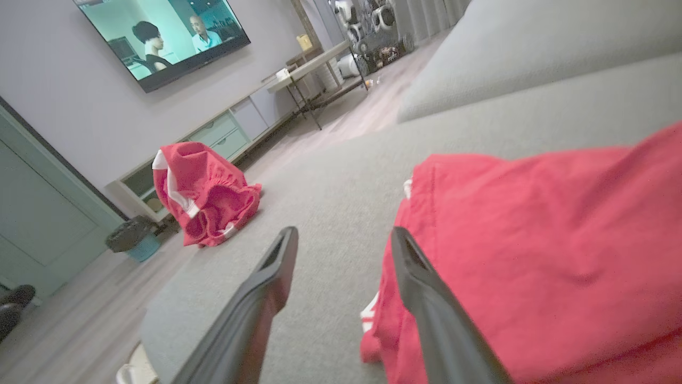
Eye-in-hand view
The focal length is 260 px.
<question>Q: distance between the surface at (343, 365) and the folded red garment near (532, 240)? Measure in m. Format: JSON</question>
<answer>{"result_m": 0.144}</answer>
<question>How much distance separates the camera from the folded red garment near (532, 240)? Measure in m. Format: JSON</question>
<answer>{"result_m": 0.140}</answer>
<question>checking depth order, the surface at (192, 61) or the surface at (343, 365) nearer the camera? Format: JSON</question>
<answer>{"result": "surface at (343, 365)"}</answer>
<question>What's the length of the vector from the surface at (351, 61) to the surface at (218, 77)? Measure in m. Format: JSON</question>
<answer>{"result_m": 1.614}</answer>
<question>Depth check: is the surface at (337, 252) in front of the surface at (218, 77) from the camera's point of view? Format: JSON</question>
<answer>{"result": true}</answer>
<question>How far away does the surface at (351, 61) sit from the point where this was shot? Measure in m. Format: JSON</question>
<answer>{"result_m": 3.257}</answer>
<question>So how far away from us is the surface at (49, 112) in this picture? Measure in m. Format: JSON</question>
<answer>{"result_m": 1.681}</answer>
